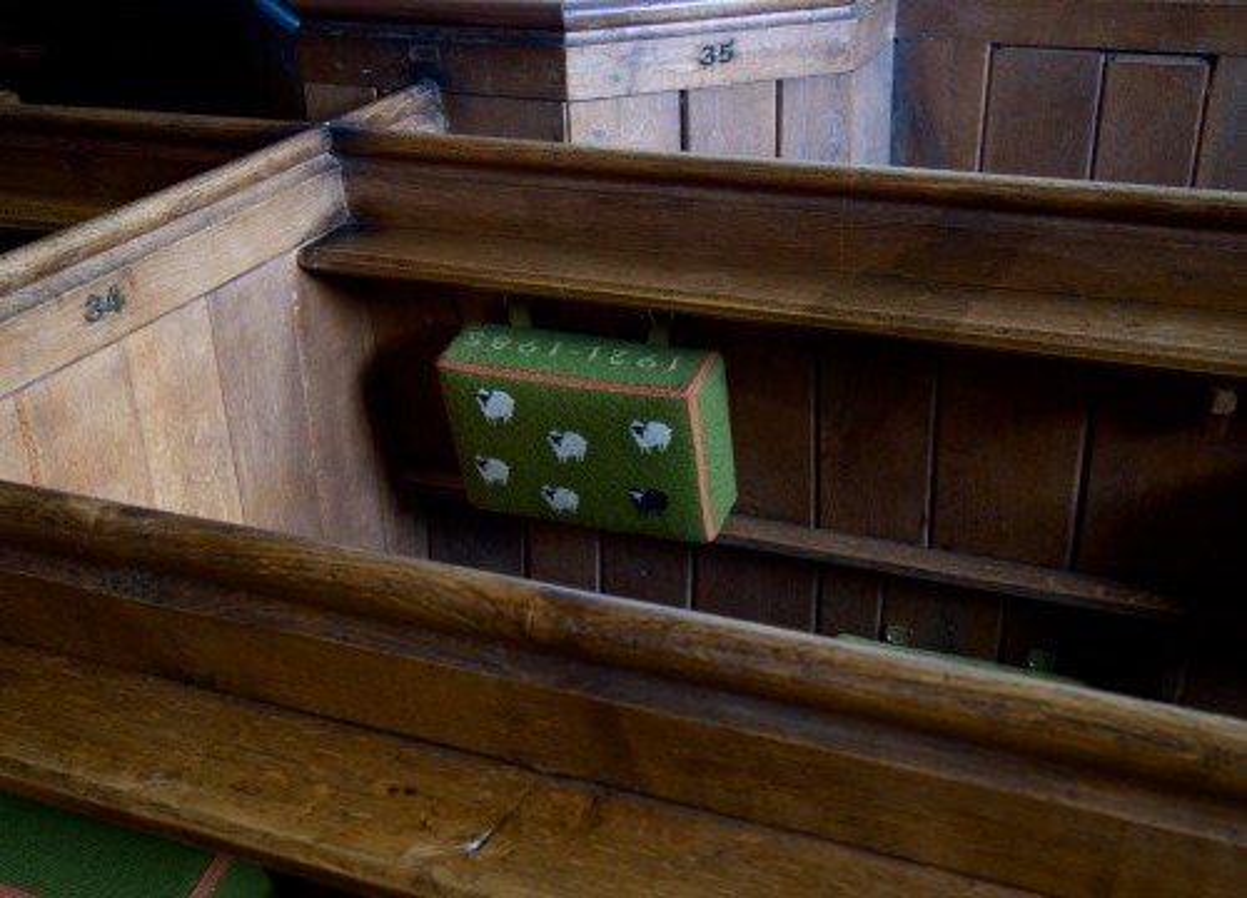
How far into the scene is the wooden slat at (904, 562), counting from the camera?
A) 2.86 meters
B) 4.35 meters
A
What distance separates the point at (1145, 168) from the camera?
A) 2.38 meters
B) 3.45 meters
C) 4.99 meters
B
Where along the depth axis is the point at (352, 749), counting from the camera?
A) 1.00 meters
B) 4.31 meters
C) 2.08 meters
C
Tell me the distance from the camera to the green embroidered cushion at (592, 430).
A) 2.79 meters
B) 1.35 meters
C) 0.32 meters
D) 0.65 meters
A
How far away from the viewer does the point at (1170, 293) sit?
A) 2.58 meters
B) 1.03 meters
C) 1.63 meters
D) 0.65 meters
A
